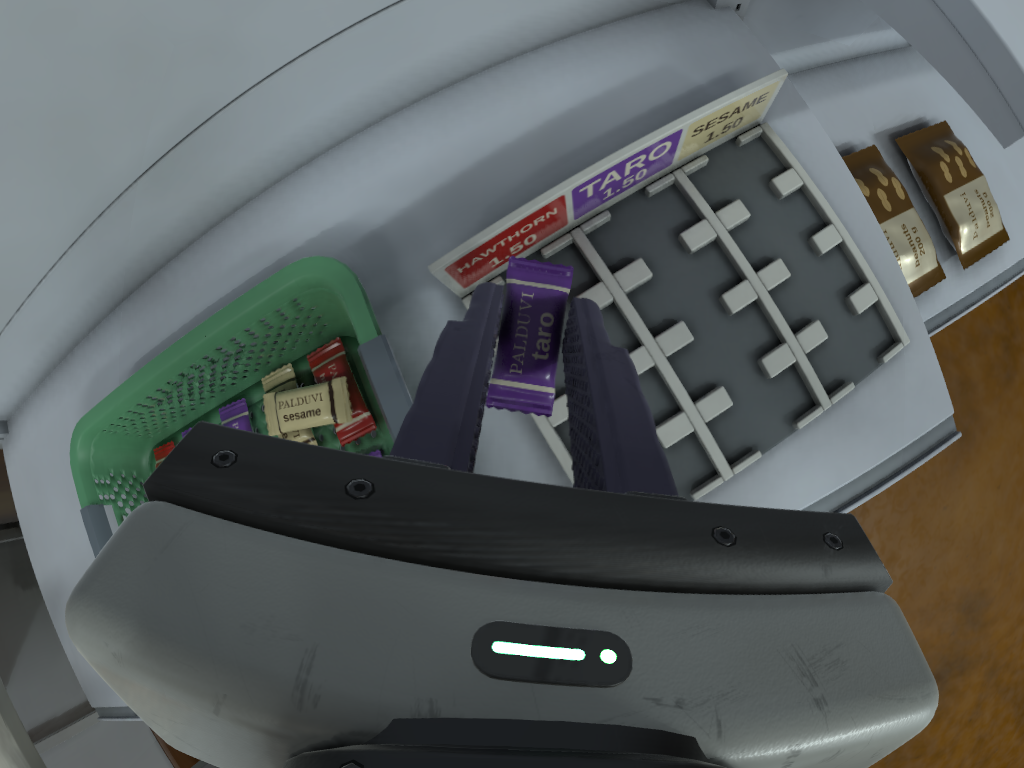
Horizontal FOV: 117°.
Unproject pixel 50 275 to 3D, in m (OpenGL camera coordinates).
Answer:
(-0.362, 0.085, -0.268)

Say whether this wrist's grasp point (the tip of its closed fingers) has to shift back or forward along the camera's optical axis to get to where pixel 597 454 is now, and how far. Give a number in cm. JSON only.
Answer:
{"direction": "back", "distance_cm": 9.6}

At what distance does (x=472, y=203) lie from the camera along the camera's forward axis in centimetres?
31.2

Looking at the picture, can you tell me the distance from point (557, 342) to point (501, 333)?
23 millimetres

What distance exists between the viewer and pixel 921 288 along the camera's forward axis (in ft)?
1.31

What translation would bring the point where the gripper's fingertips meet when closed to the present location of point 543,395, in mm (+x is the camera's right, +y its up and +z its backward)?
(4, -33, -2)

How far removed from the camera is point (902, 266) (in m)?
0.39

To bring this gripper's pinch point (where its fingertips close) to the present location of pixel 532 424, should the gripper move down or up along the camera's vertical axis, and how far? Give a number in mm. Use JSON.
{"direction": "down", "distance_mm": 52}

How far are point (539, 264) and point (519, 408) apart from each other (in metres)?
0.06

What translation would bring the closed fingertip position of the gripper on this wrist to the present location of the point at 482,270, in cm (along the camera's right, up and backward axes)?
(-2.6, 3.6, -7.1)

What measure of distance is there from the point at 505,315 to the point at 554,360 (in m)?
0.03

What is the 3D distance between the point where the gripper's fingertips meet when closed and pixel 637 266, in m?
0.10

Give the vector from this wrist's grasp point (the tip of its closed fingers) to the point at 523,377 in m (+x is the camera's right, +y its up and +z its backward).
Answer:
(-0.004, -0.025, 0.003)

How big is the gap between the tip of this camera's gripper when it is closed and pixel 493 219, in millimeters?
130

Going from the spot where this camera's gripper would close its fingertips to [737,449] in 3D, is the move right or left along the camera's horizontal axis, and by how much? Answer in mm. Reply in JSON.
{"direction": "right", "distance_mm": 124}

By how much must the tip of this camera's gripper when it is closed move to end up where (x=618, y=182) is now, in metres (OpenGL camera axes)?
(0.050, 0.085, -0.053)

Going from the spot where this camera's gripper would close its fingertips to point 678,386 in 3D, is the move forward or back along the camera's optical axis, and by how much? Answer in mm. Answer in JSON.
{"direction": "forward", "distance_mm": 66}

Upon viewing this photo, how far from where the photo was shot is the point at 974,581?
0.80m

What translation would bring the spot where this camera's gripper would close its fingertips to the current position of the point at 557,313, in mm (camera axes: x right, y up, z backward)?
(10, 1, 2)

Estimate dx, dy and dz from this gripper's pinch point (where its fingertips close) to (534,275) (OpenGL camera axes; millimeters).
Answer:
(1, 19, -4)
